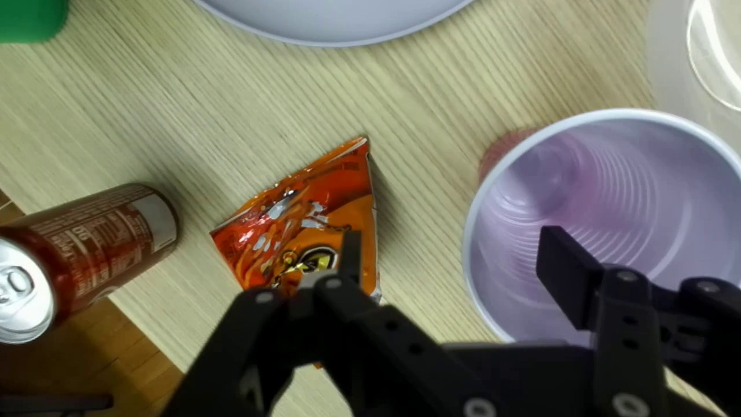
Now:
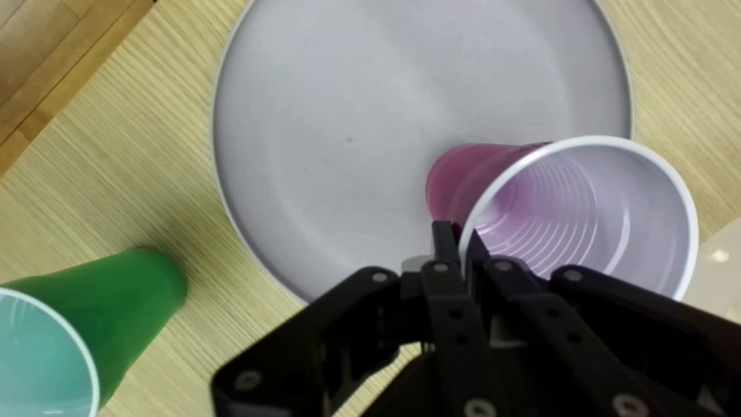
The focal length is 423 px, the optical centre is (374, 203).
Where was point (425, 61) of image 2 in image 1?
out of view
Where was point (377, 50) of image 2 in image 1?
out of view
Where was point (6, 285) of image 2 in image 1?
out of view
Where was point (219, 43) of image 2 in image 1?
out of view
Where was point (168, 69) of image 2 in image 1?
out of view
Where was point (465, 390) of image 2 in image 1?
on the gripper
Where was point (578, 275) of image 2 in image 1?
on the gripper
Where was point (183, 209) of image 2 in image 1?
out of view
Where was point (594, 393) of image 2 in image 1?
on the gripper
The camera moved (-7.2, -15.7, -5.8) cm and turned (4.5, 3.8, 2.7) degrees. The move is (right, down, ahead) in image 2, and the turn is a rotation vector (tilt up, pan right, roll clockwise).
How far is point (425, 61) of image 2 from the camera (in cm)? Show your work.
Match in image 1: out of view, so can't triangulate
Depth ≈ 26.9 cm
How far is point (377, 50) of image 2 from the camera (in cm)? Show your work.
Match in image 1: out of view, so can't triangulate
Depth ≈ 26.9 cm
